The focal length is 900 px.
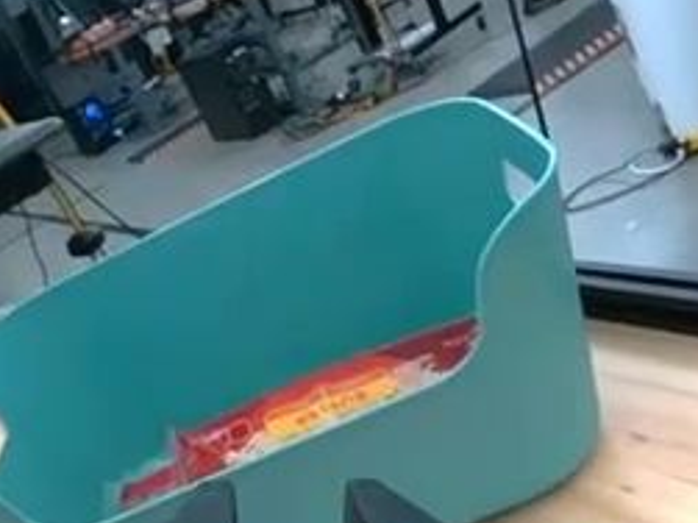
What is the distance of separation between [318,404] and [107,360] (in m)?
0.12

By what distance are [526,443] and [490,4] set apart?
452.8 centimetres

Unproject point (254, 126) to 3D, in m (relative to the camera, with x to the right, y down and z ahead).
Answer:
(-0.467, -0.637, 4.370)

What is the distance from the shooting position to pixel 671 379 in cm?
39.8

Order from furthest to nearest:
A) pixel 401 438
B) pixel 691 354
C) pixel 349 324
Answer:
pixel 349 324 > pixel 691 354 > pixel 401 438

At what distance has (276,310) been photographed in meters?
0.49

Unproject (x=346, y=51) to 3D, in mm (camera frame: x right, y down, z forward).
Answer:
(-35, -952, 4292)

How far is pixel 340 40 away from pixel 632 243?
2212 millimetres

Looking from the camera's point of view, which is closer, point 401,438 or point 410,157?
point 401,438

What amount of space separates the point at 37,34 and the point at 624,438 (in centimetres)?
447.4

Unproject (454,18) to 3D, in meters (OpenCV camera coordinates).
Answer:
(0.464, -1.119, 4.445)

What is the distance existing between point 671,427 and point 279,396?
209mm

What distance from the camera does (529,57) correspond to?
394.4 cm

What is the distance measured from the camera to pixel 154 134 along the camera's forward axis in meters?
4.83

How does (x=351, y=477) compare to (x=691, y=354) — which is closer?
(x=351, y=477)

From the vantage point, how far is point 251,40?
13.973ft

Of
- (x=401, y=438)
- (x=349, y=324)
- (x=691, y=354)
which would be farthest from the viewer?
(x=349, y=324)

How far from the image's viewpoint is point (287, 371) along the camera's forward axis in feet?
1.65

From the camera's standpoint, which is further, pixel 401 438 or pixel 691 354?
pixel 691 354

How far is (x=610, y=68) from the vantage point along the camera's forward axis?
3702 millimetres

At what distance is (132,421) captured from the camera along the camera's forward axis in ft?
1.63

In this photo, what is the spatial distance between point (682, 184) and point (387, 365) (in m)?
2.33

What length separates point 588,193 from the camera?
9.237 ft
